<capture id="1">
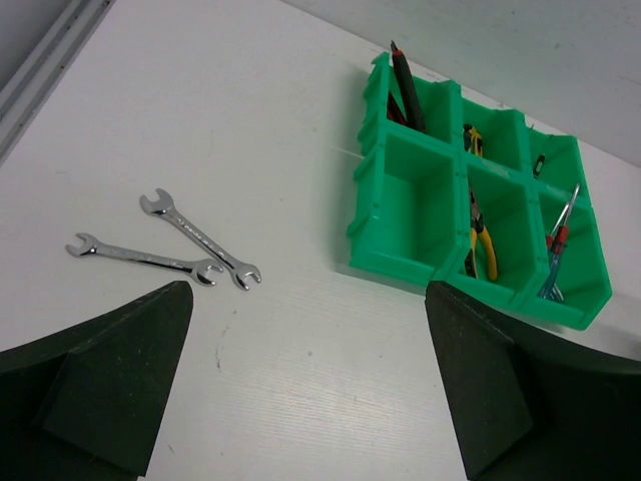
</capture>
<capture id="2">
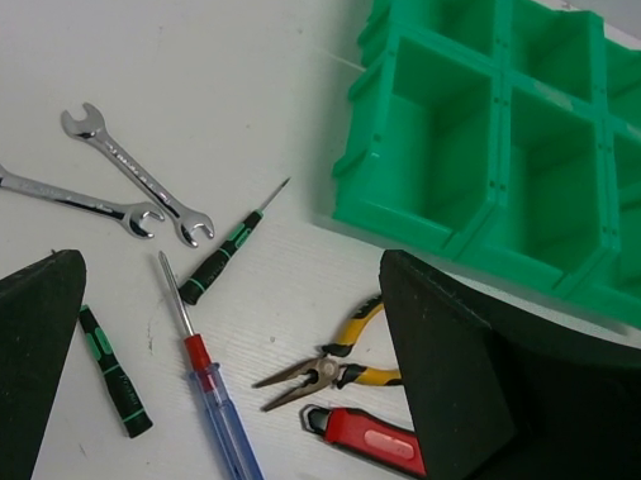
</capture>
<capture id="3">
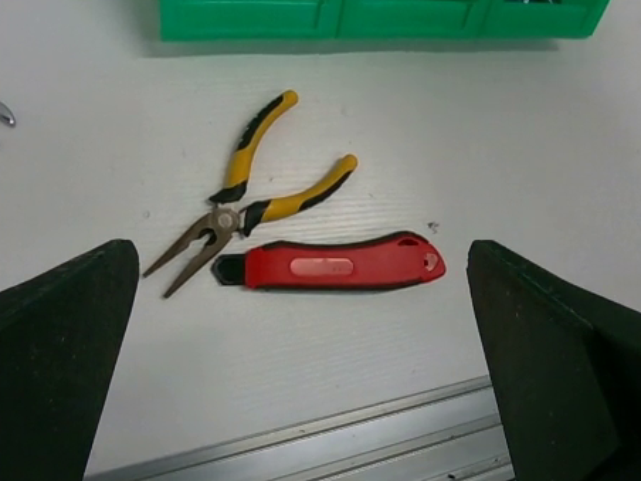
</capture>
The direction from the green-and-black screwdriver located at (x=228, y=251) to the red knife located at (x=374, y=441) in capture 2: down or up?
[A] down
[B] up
A

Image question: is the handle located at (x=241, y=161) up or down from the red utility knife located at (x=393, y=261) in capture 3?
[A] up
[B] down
A

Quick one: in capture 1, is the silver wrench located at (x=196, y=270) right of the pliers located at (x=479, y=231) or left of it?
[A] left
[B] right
A

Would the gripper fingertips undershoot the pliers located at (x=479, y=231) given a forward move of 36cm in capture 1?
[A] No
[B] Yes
A

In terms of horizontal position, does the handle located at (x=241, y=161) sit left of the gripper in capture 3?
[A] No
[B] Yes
B

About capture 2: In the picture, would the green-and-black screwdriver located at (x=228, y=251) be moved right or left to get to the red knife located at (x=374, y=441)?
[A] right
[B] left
A

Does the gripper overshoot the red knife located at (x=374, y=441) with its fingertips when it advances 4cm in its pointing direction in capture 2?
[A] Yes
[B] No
A

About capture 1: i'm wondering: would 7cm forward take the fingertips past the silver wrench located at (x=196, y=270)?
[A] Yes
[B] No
B

